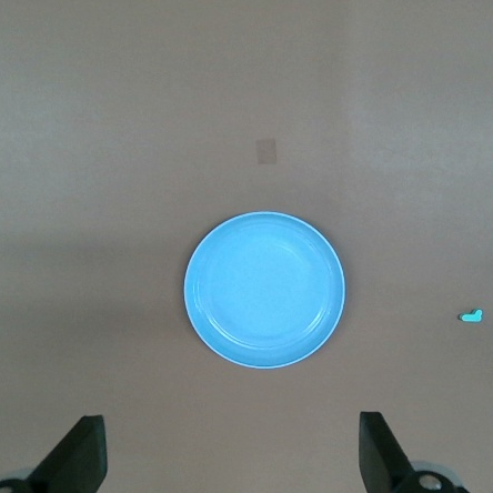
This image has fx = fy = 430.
> Where's the blue plate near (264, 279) relative to you, gripper frame, all three ways? [meters] Positive means left and up and forward.
(-0.013, 0.006, 0.386)
